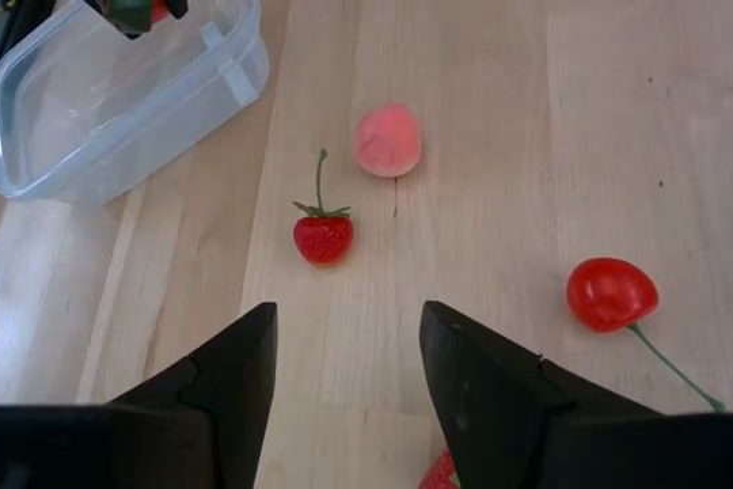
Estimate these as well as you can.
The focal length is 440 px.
For the gripper to reach the pink fruit seen at (390,141), is the correct image-space direction down or up? Up.
From the camera's view, to reach the red cherry seen at (611,292), which way must the strawberry seen at (323,234) travel horizontally? Right.
Which way across the photo must the red cherry seen at (611,292) be dragged so that it reaches the pink fruit seen at (390,141)? Answer right or left. Left.
In the image, should the pink fruit seen at (390,141) move up or down to reach the strawberry seen at (323,234)? Down.
In the image, going from the pink fruit seen at (390,141) to the red cherry seen at (611,292), is the direction up or down? Down.
